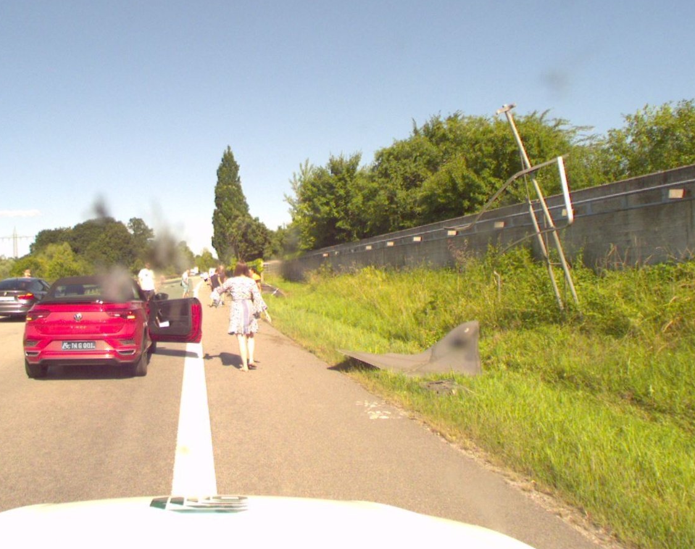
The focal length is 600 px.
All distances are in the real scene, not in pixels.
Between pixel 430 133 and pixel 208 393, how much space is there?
20.5 metres

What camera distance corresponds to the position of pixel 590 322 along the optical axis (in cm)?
1019

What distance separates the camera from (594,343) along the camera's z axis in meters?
9.61

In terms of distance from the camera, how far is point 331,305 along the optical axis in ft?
68.6

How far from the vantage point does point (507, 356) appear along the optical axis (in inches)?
405

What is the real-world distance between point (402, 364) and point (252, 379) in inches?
103

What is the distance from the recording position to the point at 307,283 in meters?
35.1

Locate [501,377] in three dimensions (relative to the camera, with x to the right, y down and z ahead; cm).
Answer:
(194, 136, 888)

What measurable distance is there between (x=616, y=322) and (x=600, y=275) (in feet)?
9.15

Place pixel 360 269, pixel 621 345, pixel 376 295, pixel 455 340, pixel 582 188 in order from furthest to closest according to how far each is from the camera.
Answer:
pixel 360 269 → pixel 376 295 → pixel 582 188 → pixel 455 340 → pixel 621 345

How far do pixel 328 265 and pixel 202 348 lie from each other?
19796 mm

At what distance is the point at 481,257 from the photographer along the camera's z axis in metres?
16.3

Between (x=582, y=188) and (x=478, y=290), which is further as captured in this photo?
(x=582, y=188)

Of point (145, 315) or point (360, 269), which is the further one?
point (360, 269)

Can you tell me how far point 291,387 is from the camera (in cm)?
798

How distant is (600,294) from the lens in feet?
33.3

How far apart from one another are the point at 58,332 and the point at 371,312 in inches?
428

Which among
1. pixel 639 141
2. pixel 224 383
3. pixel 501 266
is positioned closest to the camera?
pixel 224 383

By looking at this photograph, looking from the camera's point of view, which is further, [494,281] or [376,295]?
[376,295]

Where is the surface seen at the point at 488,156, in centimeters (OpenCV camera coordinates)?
(385, -341, 1906)

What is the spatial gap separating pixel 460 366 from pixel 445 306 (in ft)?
13.9

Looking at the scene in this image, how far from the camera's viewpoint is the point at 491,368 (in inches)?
384

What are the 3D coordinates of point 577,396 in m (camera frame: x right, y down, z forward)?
(2.54, 1.41, 7.96)
